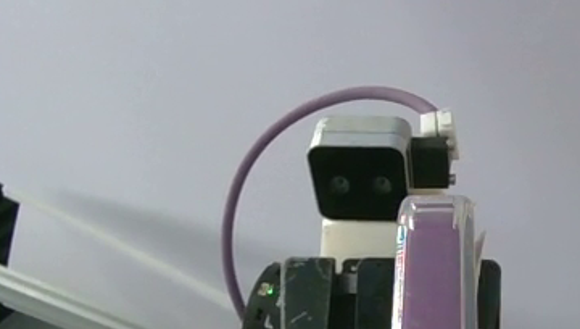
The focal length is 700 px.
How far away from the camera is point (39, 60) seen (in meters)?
1.002

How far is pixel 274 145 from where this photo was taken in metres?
0.905

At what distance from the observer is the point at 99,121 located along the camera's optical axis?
3.310ft

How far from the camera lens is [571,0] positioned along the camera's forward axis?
668 mm

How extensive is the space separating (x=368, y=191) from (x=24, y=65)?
0.806 m

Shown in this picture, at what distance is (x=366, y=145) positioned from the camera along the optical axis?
0.295m

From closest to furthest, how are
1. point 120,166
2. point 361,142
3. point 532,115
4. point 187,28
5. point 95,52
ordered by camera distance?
point 361,142, point 532,115, point 187,28, point 95,52, point 120,166

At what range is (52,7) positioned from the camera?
3.115 feet

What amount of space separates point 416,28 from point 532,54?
126mm

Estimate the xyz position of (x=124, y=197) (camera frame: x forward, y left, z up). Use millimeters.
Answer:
(1056, 223, -50)

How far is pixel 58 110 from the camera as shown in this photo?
3.381ft

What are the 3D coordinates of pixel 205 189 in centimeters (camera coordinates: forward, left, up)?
(98.2, 10.7, -3.6)

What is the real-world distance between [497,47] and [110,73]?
0.491 m

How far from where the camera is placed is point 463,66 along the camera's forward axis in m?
0.743

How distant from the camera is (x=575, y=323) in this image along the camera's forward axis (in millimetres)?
803

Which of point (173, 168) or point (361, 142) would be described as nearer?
point (361, 142)

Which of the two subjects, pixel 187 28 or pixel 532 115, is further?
pixel 187 28

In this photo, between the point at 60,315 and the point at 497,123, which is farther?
the point at 60,315

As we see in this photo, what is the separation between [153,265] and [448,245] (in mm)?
1033

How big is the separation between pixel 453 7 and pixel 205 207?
447 mm

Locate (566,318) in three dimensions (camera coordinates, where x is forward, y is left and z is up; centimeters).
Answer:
(80.6, -33.8, -18.7)

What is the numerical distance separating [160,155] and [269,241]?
17.9 cm

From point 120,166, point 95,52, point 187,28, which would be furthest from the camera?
point 120,166
